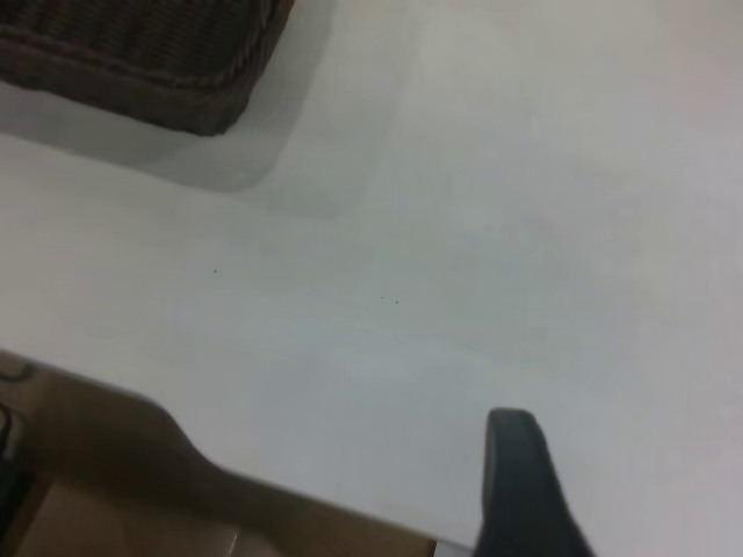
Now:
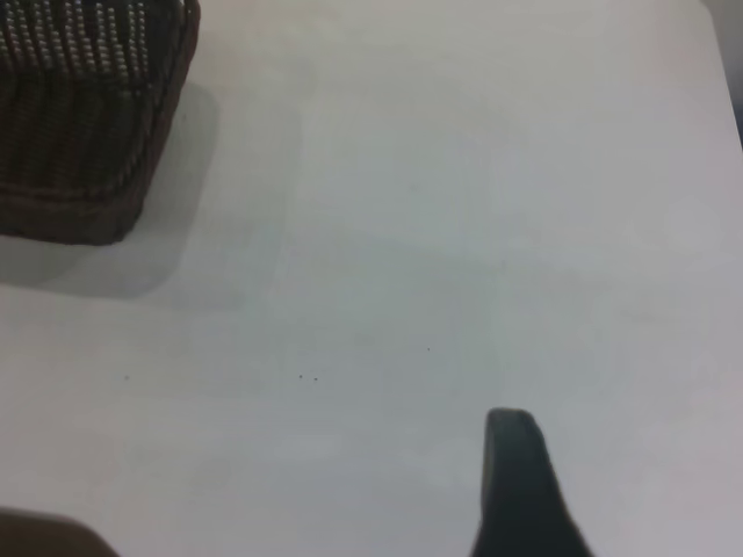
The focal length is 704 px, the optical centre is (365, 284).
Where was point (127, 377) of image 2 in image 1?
[215, 271]
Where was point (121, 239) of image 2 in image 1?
[223, 132]
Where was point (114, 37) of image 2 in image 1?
out of view
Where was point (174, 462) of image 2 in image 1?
[251, 360]
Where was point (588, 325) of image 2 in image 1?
[693, 288]
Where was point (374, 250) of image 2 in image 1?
[476, 177]
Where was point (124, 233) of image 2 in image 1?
[227, 127]
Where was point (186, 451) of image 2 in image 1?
[263, 352]
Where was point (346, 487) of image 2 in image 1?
[413, 413]
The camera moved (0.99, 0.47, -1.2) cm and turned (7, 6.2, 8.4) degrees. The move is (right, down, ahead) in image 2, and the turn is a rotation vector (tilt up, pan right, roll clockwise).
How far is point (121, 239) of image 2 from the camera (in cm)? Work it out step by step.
In image 1: (223, 132)
Lens distortion: small
Without the rotation = (223, 132) rotated by (-7, -6.2, -8.4) degrees = (130, 245)
Disparity in x = 130 − 121 = 9 px, too small to triangulate
Depth by eye ≈ 49.3 cm
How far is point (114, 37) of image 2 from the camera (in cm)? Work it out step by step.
In image 1: out of view, so can't triangulate
Depth by eye ≈ 51.4 cm
